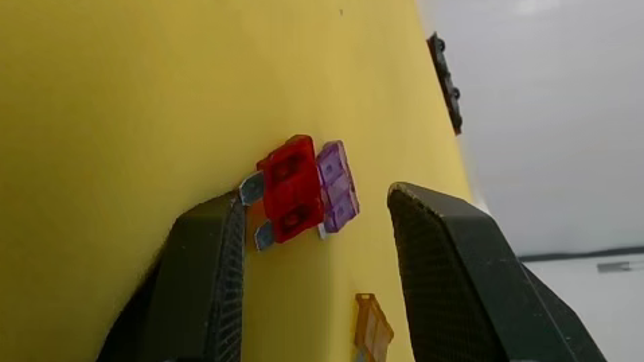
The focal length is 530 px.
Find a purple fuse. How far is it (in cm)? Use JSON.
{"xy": [335, 187], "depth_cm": 12.2}
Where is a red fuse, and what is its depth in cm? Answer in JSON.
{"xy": [292, 190], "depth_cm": 10.5}
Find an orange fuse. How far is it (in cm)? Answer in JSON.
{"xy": [371, 335], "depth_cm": 13.5}
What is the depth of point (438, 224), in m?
0.074
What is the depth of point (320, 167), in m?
0.119
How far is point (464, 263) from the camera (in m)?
0.066
